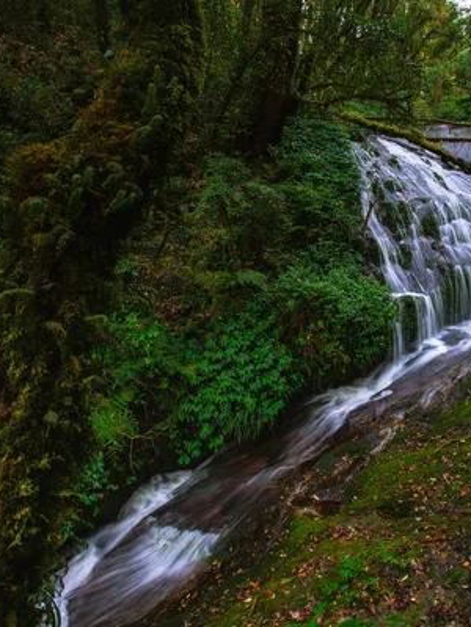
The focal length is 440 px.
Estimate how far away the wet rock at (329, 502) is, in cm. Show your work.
Edge pixels: (310, 498), (343, 498)
Actual size ~ 32.7 cm
Size in the image = 343 - 310 = 33 px
Distance from the camera = focal length * actual size / size in the image = 440 * 32.7 / 33 = 436.0 cm
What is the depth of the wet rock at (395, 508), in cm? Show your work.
Edge pixels: (377, 508), (414, 511)
Actual size ~ 32.5 cm
Size in the image = sqrt((414 - 377)**2 + (511 - 508)**2) = 37 px
Distance from the camera = focal length * actual size / size in the image = 440 * 32.5 / 37 = 386.5 cm
